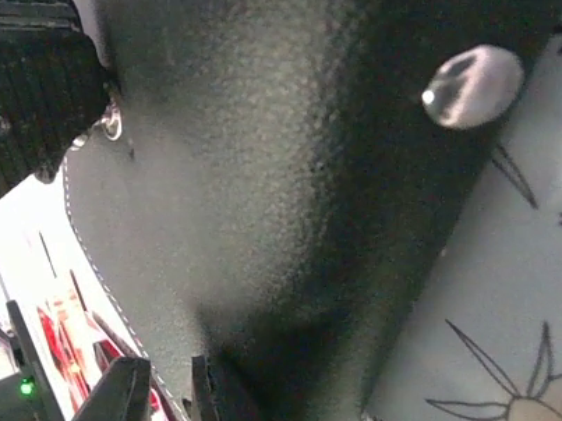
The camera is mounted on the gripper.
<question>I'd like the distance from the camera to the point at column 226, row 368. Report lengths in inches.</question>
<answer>Depth: 3.4in.</answer>
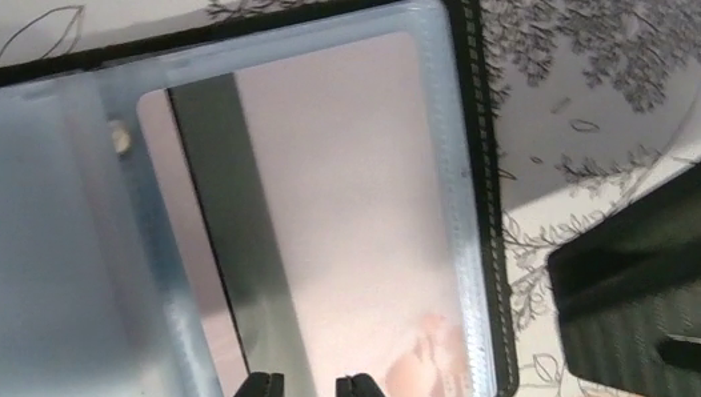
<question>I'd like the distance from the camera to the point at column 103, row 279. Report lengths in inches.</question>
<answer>Depth: 3.8in.</answer>
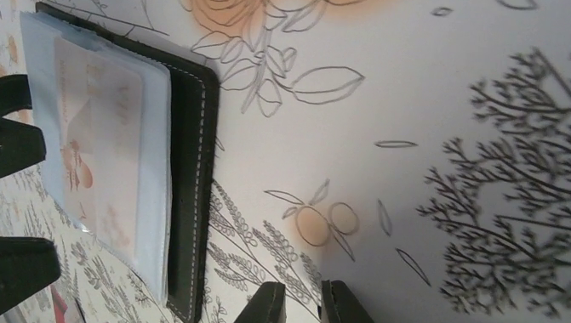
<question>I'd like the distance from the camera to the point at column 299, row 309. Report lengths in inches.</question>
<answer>Depth: 4.2in.</answer>
